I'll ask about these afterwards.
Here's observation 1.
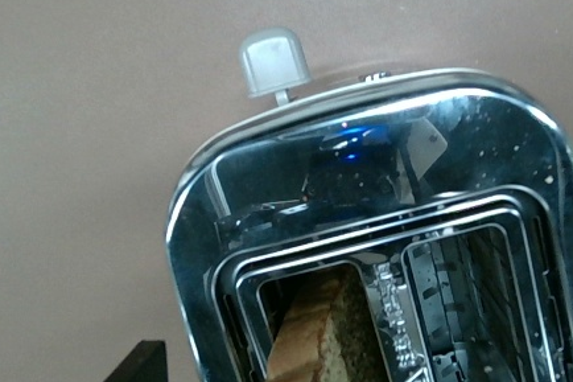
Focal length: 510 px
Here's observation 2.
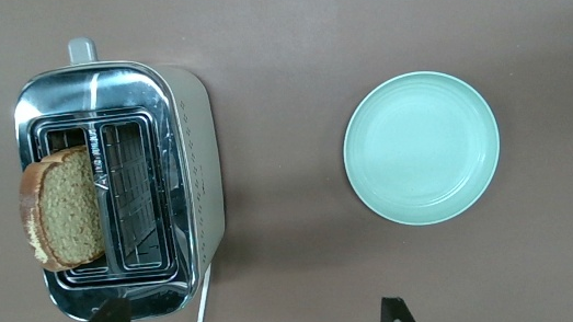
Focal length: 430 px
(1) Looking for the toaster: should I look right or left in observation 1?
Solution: Right.
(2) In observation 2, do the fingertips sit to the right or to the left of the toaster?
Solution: Right.
